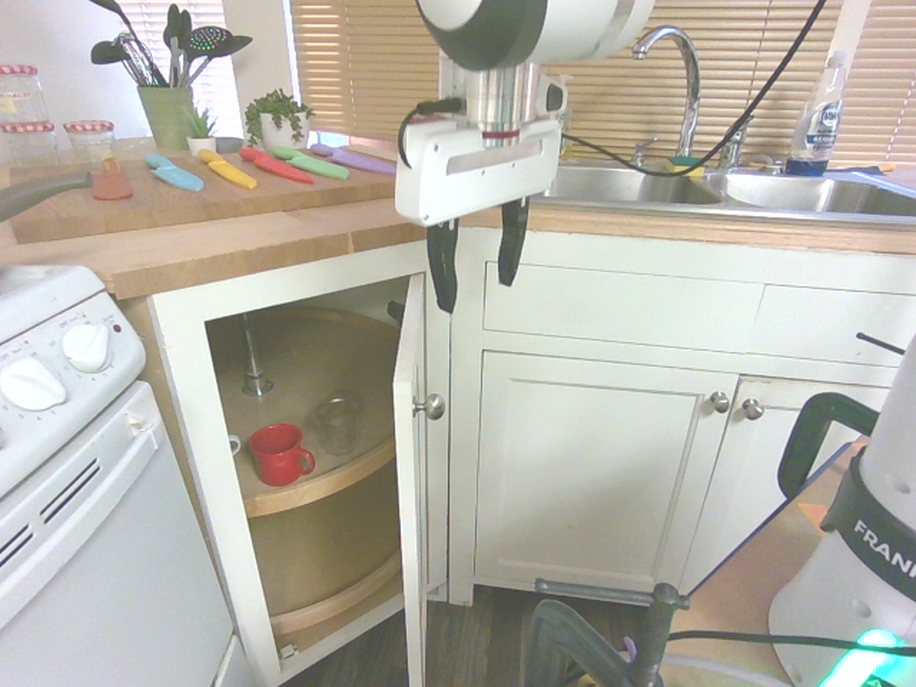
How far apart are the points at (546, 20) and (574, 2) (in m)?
0.023
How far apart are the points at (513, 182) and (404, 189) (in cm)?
12.4
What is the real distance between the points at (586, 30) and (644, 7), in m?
0.055
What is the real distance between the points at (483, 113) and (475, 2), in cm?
14.5
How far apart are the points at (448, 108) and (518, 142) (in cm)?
9.3
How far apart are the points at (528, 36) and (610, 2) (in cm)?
6.9
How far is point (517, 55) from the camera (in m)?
0.343
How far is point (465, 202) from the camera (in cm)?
49.1
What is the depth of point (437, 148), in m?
0.442
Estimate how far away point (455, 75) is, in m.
0.450
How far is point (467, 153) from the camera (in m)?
0.474
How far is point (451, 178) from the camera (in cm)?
46.7
